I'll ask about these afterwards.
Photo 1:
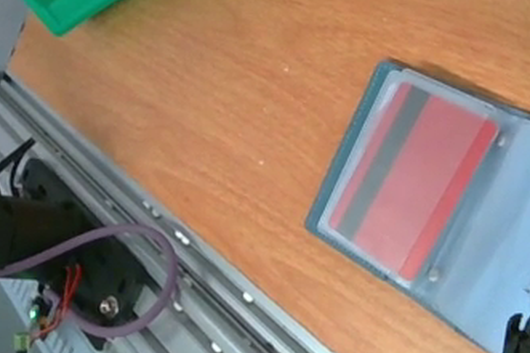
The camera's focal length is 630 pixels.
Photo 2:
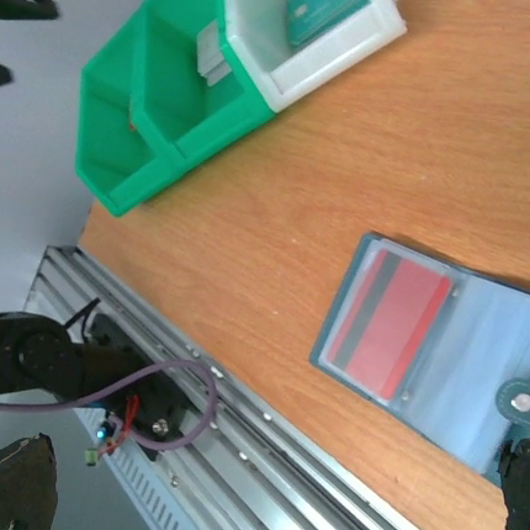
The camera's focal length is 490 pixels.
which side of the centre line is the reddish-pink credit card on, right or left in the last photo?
Right
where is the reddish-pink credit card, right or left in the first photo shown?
Right
